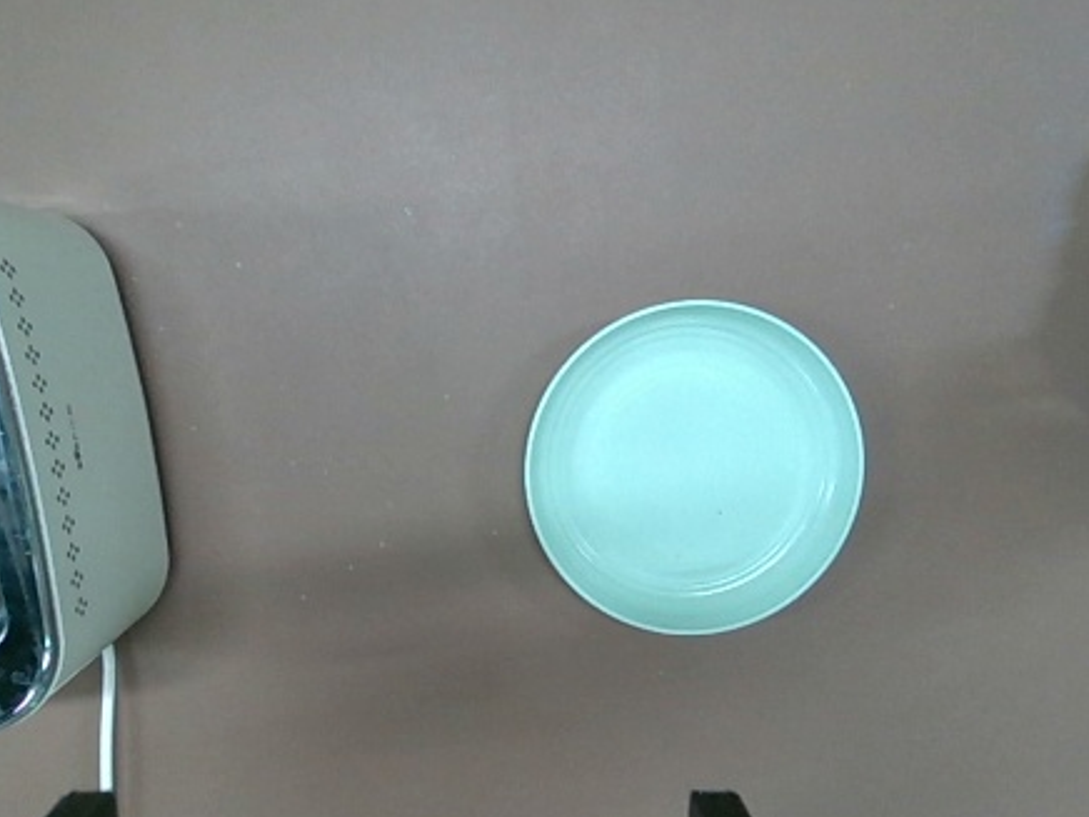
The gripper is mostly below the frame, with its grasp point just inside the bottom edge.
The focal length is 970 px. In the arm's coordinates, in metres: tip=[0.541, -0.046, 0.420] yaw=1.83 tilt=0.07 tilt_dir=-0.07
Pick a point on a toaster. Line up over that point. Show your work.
Toaster: pixel (71, 413)
Where the gripper would land: (468, 436)
Gap right in the picture ≈ -0.189 m
Gap up in the picture ≈ 0.033 m
Picture right, in the arm's axes = (cos(yaw), sin(yaw)) = (cos(1.83), sin(1.83)) = (-0.256, 0.967)
Picture up, in the arm's axes = (-sin(yaw), cos(yaw)) = (-0.967, -0.256)
Move = gap right × picture right + gap up × picture up = -0.189 × (-0.256, 0.967) + 0.033 × (-0.967, -0.256) = (0.016, -0.191) m
Goal = tip + move = (0.541, -0.046) + (0.016, -0.191) = (0.557, -0.237) m
Length of the move = √(0.016² + (-0.191)²) = 0.192 m
Lined up before moving (within 0.02 m)? 0.192 ≥ 0.02, so no
